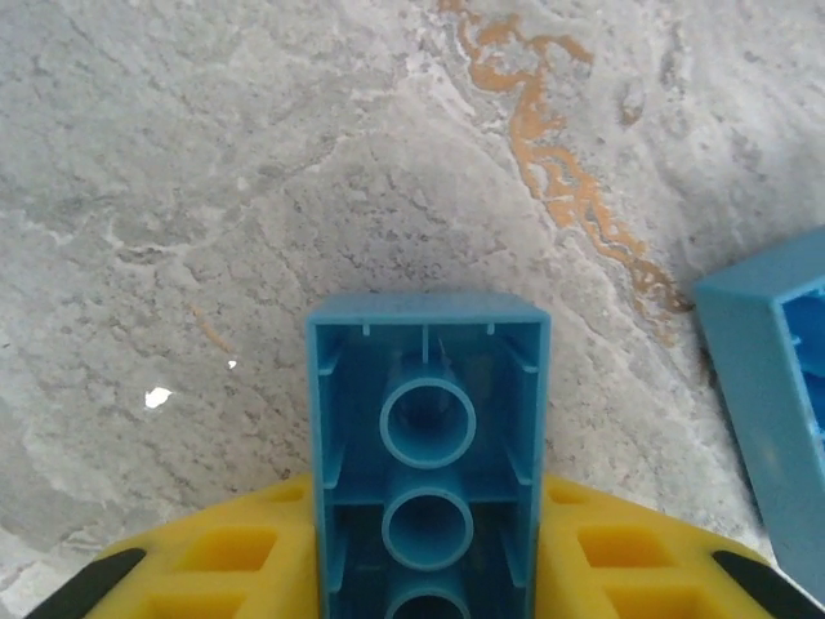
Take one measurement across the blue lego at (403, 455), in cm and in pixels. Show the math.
Actual span ≈ 3.1 cm
Opposite edges: (313, 455), (542, 455)
Apparent span = 542 - 313 = 229 px
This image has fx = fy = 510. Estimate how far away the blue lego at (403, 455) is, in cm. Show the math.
Depth = focal length * actual span / apparent span = 510 * 3.1 / 229 = 6.9 cm
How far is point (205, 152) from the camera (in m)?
0.083
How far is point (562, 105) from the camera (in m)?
0.087
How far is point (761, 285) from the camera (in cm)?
7.8
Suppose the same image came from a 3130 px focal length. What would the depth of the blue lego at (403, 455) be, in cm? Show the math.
Depth = focal length * actual span / apparent span = 3130 * 3.1 / 229 = 42.4 cm
